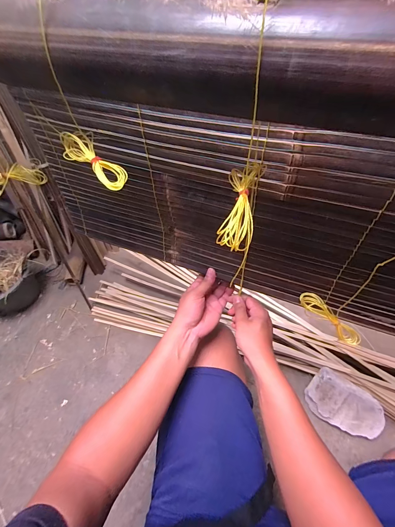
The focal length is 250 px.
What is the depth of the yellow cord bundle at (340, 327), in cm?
35.4
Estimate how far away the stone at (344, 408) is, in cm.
73.5
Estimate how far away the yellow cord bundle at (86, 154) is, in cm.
27.9
